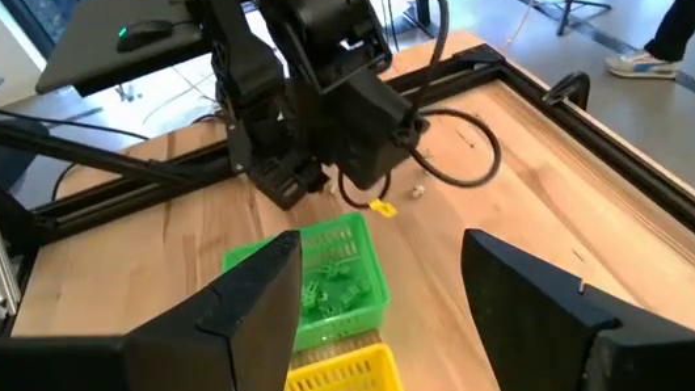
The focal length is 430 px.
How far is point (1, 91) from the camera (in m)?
2.952
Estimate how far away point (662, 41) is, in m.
1.865
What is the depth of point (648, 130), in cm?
170.1
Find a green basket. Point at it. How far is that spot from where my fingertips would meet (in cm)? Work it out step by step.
Where the fingertips would meet: pixel (389, 246), depth ≈ 10.9 cm
Green basket: pixel (337, 248), depth ≈ 45.8 cm
Ahead = object depth - fingertip depth = 45.8 - 10.9 = 34.9 cm
Right of the fingertips ≈ -2.2 cm
Down from the fingertips ≈ 6.2 cm
Straight-line distance = √(ahead² + right² + down²) = √(34.9² + (-2.2)² + 6.2²) = 35.5 cm
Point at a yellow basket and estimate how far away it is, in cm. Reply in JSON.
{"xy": [346, 383], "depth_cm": 35.0}
